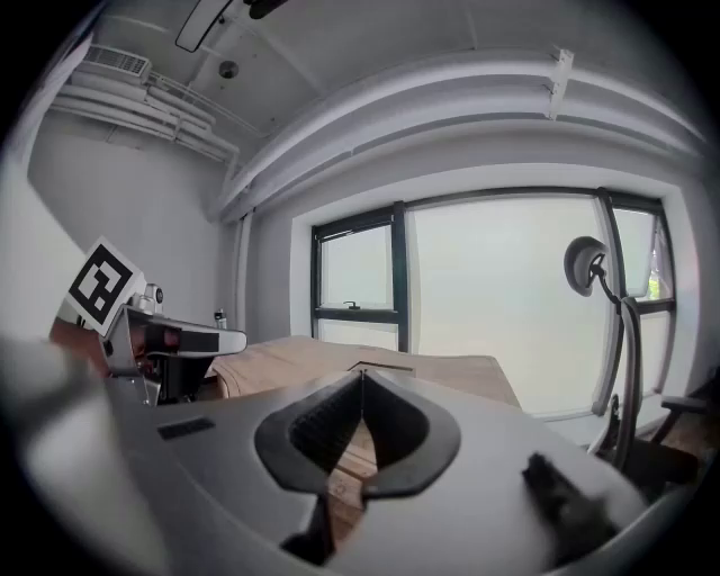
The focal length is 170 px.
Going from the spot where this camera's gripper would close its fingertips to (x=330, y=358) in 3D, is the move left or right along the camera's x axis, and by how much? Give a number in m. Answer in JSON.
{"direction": "left", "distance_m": 0.163}

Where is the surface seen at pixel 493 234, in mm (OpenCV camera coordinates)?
(929, -373, 1004)

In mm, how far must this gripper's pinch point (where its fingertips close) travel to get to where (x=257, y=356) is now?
977

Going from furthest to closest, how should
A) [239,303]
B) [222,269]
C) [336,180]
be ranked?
[222,269], [239,303], [336,180]

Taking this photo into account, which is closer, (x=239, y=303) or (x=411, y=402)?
(x=411, y=402)

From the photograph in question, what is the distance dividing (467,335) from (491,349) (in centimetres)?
20.0

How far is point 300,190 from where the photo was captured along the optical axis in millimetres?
1438

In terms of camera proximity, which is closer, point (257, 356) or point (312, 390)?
point (312, 390)

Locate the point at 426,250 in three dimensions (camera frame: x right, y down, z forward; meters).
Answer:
(0.495, -0.283, 1.245)

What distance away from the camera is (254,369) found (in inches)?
25.58

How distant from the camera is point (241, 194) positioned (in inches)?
56.24

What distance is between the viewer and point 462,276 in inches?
43.81

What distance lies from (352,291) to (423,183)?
1049mm

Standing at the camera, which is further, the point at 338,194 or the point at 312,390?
the point at 338,194

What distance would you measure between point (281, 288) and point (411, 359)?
1291mm

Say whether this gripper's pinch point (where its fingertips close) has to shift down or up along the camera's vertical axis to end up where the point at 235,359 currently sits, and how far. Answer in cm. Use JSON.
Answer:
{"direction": "down", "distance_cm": 33.1}

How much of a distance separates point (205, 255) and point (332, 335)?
182.8cm

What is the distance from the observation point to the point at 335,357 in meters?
0.86

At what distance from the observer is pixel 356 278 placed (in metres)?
1.54

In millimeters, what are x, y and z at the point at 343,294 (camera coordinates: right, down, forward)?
(-180, 68, 1603)

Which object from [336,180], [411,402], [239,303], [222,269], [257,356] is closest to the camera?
[411,402]

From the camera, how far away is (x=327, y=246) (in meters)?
1.70

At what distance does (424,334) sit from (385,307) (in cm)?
37.9

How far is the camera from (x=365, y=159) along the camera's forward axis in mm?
1090

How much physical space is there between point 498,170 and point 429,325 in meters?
1.16

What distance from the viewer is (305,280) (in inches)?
63.80

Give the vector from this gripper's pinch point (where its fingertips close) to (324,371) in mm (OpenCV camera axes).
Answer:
(-157, 313, 573)
